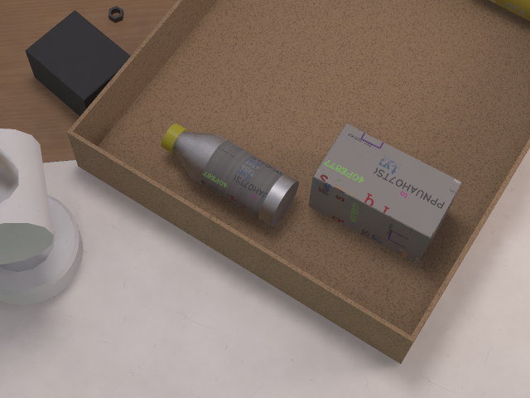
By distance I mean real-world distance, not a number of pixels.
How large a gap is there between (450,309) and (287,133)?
258mm

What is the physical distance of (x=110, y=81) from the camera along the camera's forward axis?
3.294 feet

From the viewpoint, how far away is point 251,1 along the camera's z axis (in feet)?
3.74

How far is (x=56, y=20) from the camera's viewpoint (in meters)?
1.12

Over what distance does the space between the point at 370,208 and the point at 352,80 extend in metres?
0.20

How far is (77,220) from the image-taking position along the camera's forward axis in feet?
3.34

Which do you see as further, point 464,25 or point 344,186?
point 464,25

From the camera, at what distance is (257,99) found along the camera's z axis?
42.60 inches

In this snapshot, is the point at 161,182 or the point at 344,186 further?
the point at 161,182

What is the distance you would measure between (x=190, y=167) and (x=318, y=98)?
0.589 ft

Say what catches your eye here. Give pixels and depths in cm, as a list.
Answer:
- bottle [233,172]: 98.5 cm
- box [75,61]: 103.5 cm

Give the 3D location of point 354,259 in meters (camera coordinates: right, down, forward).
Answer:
(0.092, 0.063, 1.003)

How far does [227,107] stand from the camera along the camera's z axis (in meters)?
1.08

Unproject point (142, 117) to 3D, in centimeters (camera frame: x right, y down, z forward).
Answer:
(-13.5, -9.0, 106.9)

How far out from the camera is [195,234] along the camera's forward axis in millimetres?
1001

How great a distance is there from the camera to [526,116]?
3.545ft

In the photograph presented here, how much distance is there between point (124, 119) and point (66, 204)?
116 millimetres
